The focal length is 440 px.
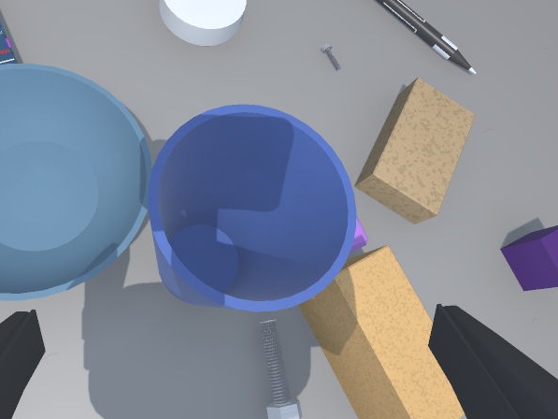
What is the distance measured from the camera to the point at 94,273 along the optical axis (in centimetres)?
18.6

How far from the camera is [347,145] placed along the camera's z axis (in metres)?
0.292

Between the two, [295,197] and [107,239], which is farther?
[107,239]

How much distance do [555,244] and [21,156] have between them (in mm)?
313

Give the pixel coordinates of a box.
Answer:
[382, 347]

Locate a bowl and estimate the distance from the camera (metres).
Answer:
[14,181], 0.214 metres

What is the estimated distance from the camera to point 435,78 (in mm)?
333

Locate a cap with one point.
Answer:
(203, 12)

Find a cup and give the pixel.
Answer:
[250, 210]

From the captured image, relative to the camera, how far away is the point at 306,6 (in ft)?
1.032

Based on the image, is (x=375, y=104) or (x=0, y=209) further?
(x=375, y=104)

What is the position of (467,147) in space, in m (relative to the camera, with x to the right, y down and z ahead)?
(0.132, -0.044, 0.324)

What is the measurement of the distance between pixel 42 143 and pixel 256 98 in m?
0.131

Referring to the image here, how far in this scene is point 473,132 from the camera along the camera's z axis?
0.330 meters

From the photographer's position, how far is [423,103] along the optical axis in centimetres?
29.1

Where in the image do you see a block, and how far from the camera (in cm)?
[550,257], 27.9 cm

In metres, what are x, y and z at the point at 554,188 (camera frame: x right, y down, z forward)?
(0.198, -0.015, 0.339)

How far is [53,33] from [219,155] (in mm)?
161

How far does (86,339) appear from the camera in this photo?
0.208 m

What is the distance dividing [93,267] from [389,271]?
0.136m

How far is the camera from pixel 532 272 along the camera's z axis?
293 mm

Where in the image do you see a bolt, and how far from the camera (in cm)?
[331, 55], 30.3 cm
